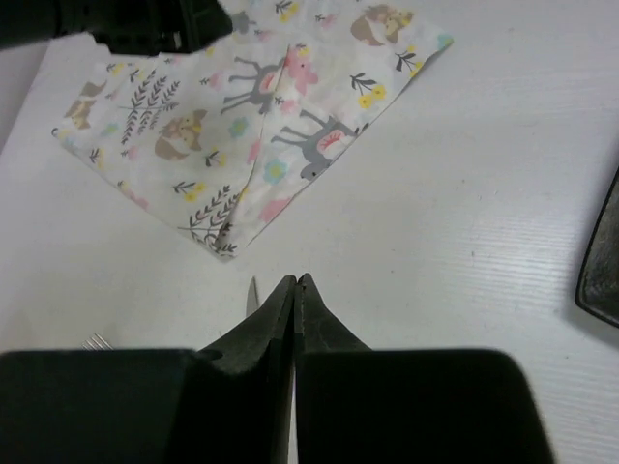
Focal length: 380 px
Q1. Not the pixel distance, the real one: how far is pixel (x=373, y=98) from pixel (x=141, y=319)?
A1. 0.313 m

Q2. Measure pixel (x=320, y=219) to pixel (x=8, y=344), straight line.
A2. 0.422 m

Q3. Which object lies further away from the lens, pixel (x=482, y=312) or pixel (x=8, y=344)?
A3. pixel (x=8, y=344)

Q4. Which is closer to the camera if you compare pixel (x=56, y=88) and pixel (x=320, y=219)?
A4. pixel (x=320, y=219)

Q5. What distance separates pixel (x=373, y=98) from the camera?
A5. 0.352 m

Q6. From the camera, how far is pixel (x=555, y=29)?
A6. 0.303 m

